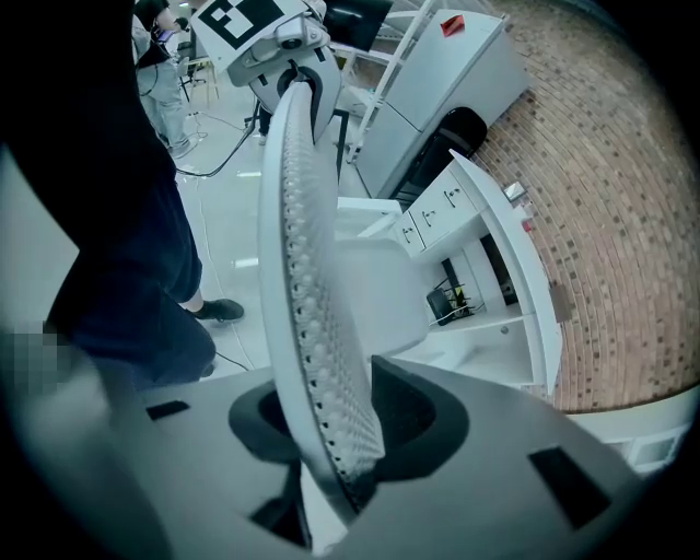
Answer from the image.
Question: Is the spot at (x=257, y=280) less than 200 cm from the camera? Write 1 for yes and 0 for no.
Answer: 1

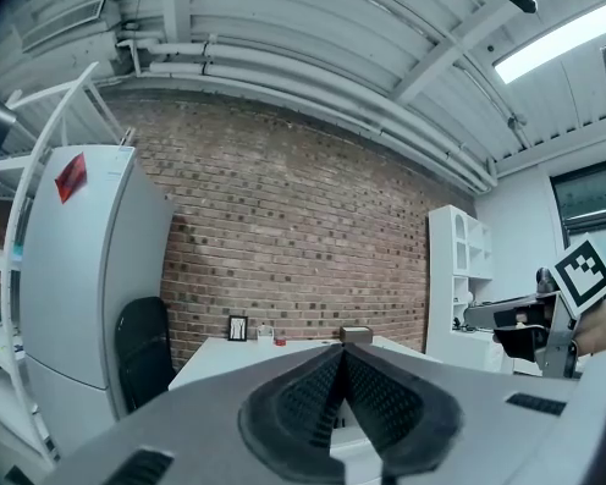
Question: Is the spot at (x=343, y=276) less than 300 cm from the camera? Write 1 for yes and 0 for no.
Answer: 1

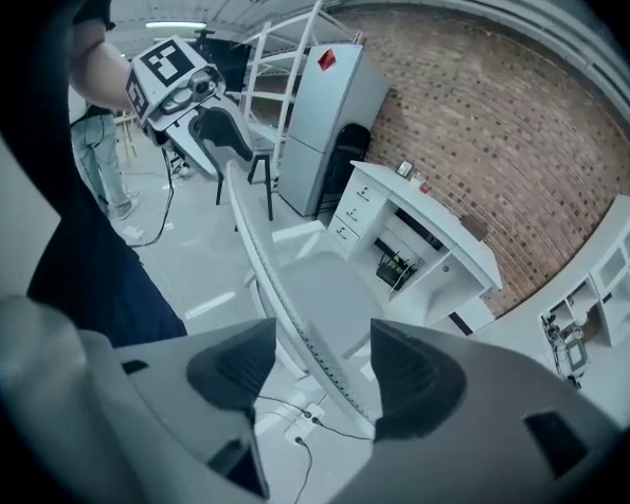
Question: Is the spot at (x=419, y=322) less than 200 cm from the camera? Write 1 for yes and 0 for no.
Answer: 1

